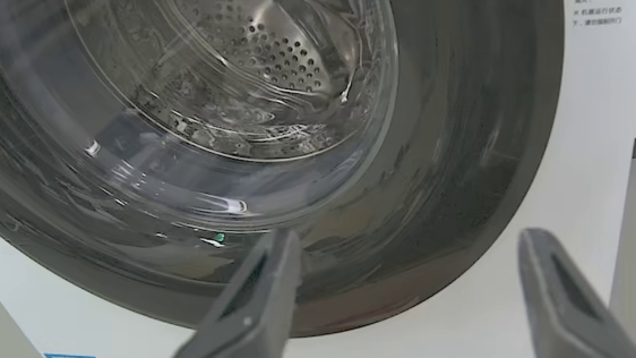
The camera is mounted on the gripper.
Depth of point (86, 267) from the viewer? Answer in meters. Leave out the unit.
0.524
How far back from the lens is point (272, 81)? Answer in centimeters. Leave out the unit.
47.3
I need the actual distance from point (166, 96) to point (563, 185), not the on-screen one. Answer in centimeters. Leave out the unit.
33.5
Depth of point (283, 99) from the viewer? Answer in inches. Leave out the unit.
18.8
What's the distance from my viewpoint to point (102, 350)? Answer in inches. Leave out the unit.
25.8
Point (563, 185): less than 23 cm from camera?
No
